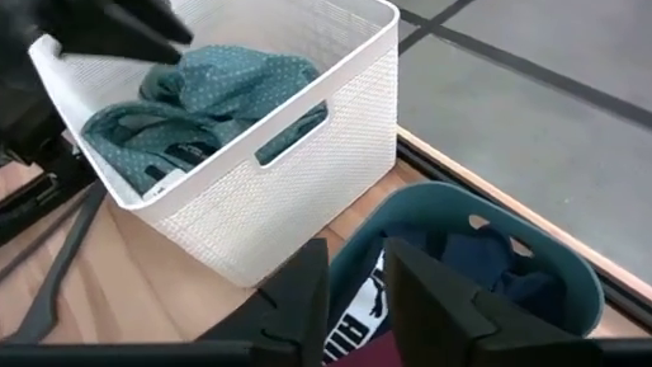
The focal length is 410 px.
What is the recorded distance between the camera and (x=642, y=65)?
1.740m

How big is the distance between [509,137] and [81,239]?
155.4cm

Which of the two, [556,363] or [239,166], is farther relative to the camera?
[239,166]

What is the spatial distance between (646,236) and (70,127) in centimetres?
159.6

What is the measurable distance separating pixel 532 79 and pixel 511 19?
459 millimetres

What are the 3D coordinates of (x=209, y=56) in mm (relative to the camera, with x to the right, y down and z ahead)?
(-119, -130, 424)

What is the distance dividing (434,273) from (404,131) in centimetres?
50.3

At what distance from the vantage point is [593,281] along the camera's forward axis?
11.40 inches

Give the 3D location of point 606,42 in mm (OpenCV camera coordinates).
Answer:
(1271, -636, 1863)

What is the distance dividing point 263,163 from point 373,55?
14.1cm

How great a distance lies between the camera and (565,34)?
6.399 ft

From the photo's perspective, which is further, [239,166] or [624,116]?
[624,116]

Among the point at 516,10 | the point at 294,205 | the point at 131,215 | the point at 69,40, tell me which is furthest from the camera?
the point at 516,10

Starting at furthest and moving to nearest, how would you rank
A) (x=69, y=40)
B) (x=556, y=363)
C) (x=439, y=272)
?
(x=69, y=40) > (x=439, y=272) > (x=556, y=363)

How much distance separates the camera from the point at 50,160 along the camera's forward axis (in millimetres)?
627

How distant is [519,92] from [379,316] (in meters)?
1.754

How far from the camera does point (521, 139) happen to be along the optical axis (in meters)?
1.649

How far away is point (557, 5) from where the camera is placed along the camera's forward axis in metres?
2.088

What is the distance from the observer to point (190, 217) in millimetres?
349

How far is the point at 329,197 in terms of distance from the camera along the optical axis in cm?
47.4

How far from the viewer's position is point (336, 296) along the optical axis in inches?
13.85

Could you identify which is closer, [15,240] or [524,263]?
[524,263]

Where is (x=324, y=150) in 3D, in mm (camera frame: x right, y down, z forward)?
(-2, -33, 413)
